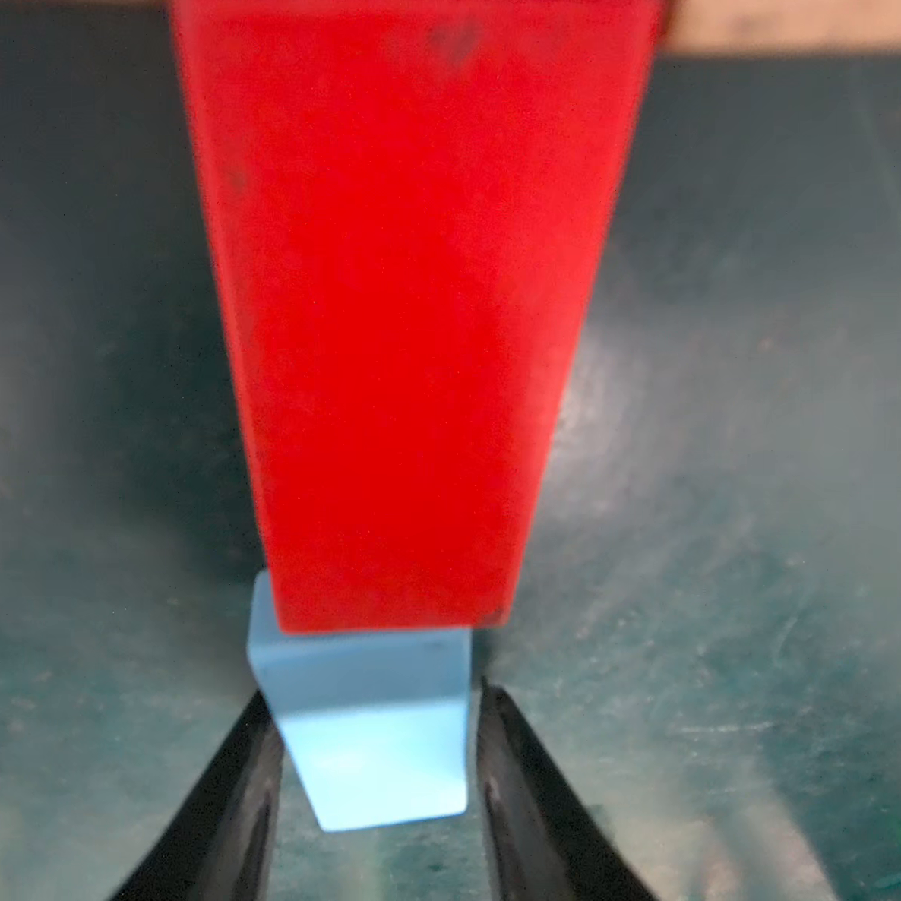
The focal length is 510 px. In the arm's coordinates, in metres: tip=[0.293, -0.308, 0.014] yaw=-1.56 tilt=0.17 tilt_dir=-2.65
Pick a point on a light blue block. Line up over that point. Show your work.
Light blue block: pixel (367, 731)
Where the gripper would land: (381, 723)
Offset right in the image ≈ -0.003 m
Offset up in the image ≈ 0.014 m
Image right, in the arm's axes = (cos(yaw), sin(yaw)) = (cos(-1.56), sin(-1.56)) = (0.011, -1.000)
Image up, in the arm's axes = (-sin(yaw), cos(yaw)) = (1.000, 0.011)
Move = offset right × image right + offset up × image up = -0.003 × (0.011, -1.000) + 0.014 × (1.000, 0.011) = (0.014, 0.003) m
Target = tip + move = (0.293, -0.308) + (0.014, 0.003) = (0.307, -0.305) m
Distance to move = √(0.014² + 0.003²) = 0.014 m
Lined up to begin with (within 0.02 m)? 0.014 < 0.02, so yes
